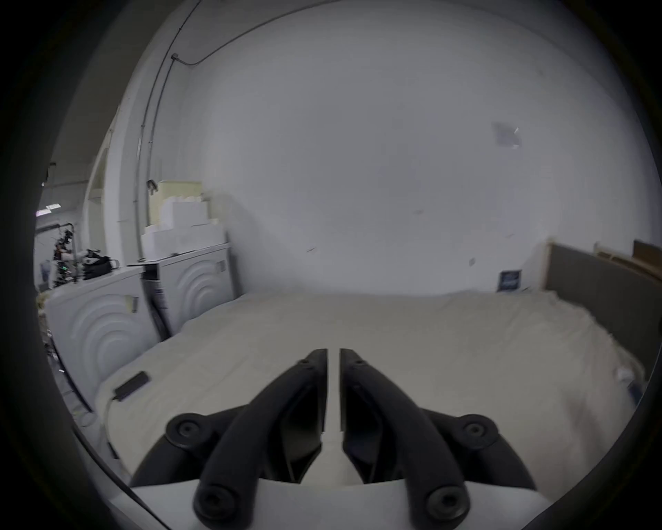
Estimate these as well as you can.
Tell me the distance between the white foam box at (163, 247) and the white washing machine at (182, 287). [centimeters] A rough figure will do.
Approximately 24 cm
